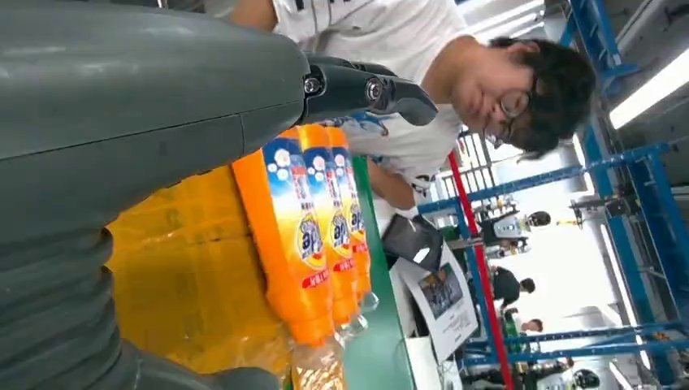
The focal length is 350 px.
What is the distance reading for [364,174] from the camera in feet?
2.777

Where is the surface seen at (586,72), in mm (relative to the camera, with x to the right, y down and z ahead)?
(380, -202, 554)

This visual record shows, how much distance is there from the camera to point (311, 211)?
1.293 ft

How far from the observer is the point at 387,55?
65.3cm

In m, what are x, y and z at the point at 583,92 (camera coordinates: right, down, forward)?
(0.378, -0.171, 0.557)

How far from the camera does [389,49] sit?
2.119 feet

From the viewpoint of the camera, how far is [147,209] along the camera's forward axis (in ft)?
0.912

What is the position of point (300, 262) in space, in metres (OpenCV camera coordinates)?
(-0.053, 0.068, 0.367)

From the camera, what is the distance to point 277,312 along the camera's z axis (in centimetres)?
38.0

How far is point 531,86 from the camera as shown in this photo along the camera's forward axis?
1.869 ft

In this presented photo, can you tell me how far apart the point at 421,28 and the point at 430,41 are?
0.030 m

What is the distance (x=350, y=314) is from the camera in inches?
17.99

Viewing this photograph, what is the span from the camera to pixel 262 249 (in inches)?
14.33

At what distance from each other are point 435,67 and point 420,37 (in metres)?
0.061
